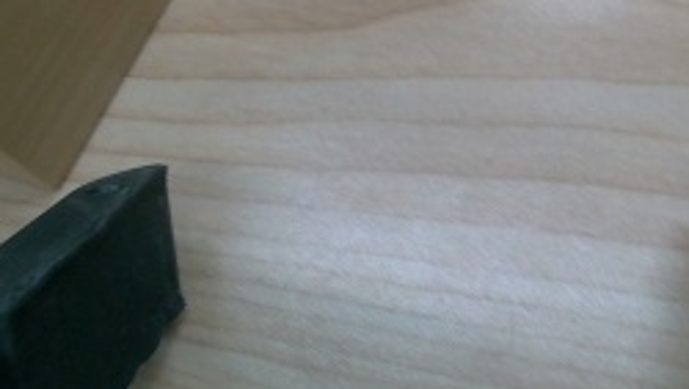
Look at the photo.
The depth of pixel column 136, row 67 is 0.122 meters.
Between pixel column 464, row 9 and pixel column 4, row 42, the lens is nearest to pixel column 4, row 42.
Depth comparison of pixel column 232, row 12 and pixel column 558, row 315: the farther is pixel column 232, row 12.
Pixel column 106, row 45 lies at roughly 0.113 meters from the camera.
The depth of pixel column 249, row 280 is 0.102 meters.
